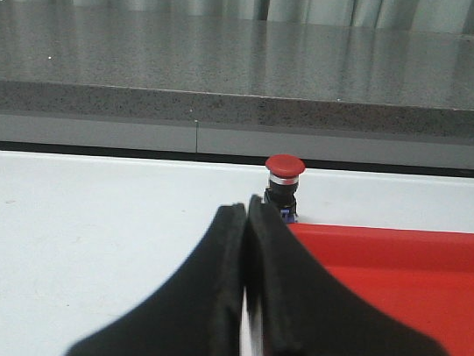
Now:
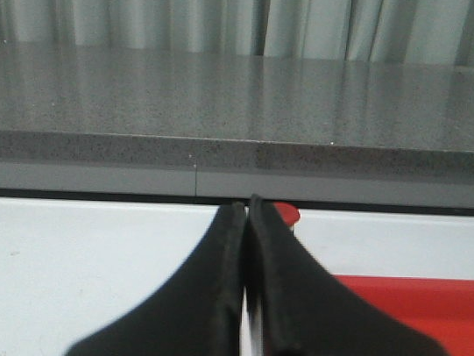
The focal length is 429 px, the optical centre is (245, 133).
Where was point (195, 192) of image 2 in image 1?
[196, 148]
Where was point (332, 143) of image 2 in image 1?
[338, 100]
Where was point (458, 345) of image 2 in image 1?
[465, 297]
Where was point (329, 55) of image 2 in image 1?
[335, 22]
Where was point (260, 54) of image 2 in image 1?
[264, 19]
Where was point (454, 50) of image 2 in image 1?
[462, 18]
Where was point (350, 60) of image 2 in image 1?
[356, 26]
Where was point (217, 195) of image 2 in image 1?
[219, 151]
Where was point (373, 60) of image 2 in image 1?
[379, 27]
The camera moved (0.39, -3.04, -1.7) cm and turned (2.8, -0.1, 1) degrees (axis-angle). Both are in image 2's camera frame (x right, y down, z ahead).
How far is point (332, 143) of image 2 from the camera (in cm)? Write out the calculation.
Match in image 1: (338, 100)
Lens distortion: small
Without the rotation = (338, 100) rotated by (-2.8, 0.1, -1) degrees = (338, 119)
Parallax in y = 119 - 143 = -24 px
Pixels from centre = 119 - 133 = -14 px
Depth = (focal length * move down - pixels from centre * move ahead) / parallax = (429 * (-3.04) - (-14) * (-1.7)) / (-24) = (-1304.16 - 23.8) / (-24) = -1327.96 / (-24) = 55.3 cm
